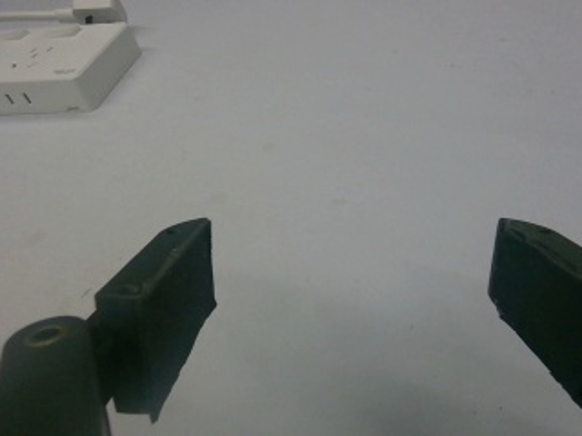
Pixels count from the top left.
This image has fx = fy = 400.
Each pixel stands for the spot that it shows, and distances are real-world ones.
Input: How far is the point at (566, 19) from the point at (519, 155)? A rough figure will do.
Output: Roughly 17 centimeters
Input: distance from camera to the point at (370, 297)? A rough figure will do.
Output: Roughly 14 centimeters
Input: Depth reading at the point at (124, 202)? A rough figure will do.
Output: Roughly 20 centimeters
